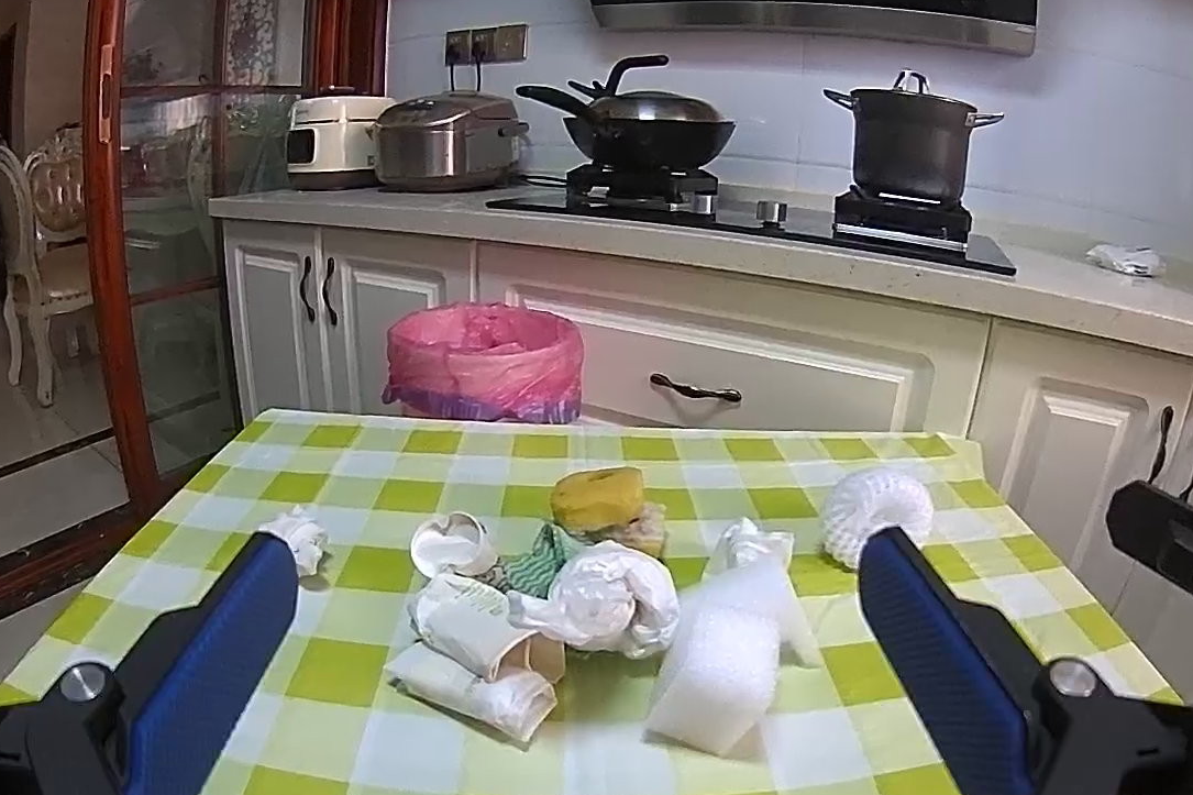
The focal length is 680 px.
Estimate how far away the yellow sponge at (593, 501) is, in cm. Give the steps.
Actual size ≈ 6.8 cm
Endpoints: (551, 508), (642, 494)
Size in pixels = √((642 - 551)² + (508 - 494)²) = 92 px
Depth = focal length × actual size / size in pixels = 680 × 6.8 / 92 = 50.3 cm
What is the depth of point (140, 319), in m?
1.420
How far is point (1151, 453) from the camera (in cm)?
61.0
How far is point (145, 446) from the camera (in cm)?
142.5
